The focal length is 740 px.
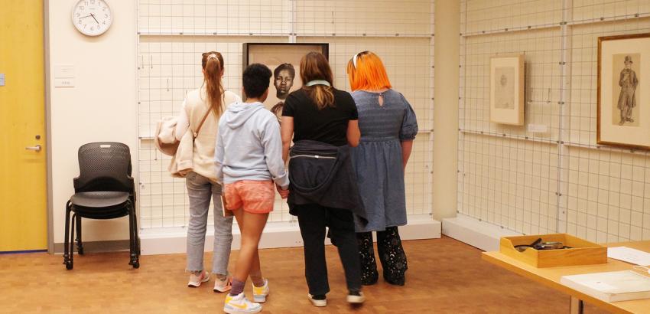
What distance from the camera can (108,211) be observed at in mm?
5809

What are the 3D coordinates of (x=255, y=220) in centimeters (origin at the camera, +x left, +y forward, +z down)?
(43, 457, 39)

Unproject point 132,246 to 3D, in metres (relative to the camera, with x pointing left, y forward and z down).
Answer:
(1.52, 5.83, 0.70)

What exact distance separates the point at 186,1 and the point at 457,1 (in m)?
2.56

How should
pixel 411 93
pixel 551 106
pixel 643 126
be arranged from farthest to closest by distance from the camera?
pixel 411 93 → pixel 551 106 → pixel 643 126

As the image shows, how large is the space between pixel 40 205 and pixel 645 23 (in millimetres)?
4962

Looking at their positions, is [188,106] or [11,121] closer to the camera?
[188,106]

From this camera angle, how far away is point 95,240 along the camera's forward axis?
6414 millimetres

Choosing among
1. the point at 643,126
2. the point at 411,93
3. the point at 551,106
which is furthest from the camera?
the point at 411,93

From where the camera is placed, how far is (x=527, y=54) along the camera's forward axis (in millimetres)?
6047

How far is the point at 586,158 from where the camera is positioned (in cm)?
537

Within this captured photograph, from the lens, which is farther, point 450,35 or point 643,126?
point 450,35

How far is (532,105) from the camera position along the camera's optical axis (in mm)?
5973

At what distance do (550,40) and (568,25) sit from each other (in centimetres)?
28

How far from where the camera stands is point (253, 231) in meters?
4.60

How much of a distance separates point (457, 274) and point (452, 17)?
104 inches

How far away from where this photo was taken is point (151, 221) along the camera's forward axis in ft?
21.3

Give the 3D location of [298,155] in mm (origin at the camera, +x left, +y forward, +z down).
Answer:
(166, 4656, -12)

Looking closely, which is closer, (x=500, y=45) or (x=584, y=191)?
(x=584, y=191)

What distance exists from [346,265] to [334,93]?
111 cm

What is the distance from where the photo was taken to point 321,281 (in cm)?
478

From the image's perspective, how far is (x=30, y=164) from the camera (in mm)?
6320

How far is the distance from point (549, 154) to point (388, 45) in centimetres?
190
